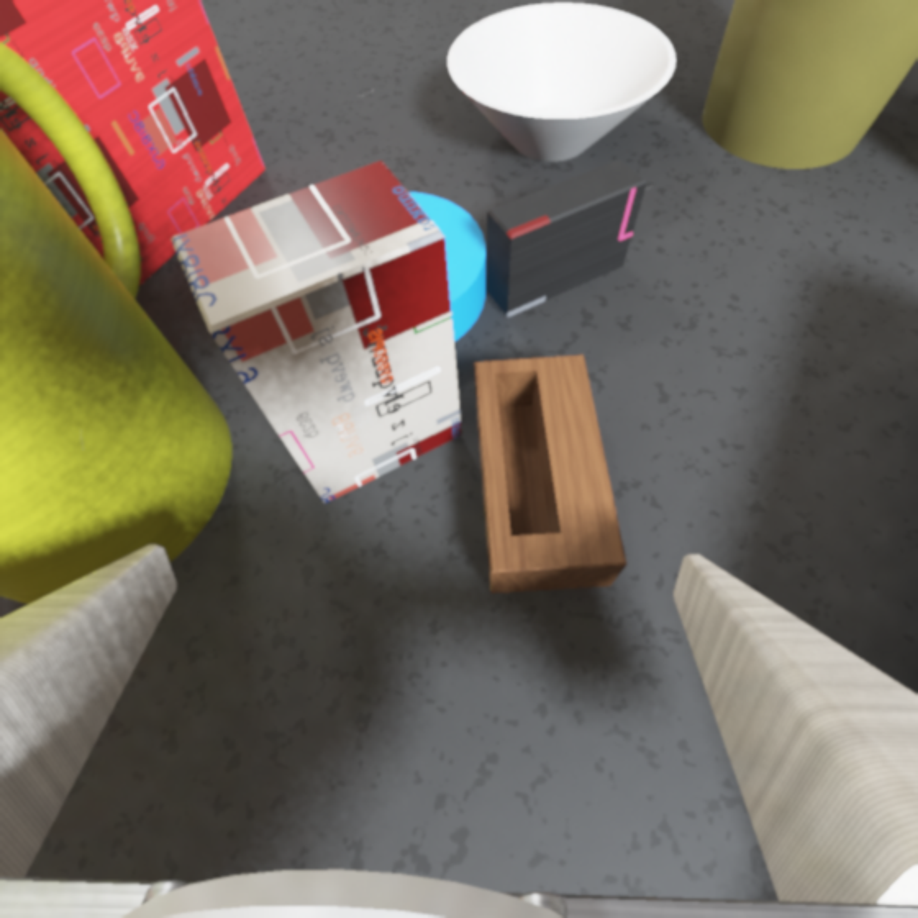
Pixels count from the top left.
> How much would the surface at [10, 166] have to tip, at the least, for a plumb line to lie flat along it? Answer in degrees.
1
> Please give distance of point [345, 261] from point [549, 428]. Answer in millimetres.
72
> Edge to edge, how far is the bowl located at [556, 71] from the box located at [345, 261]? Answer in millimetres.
102
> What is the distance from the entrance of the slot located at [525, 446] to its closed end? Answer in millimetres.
18
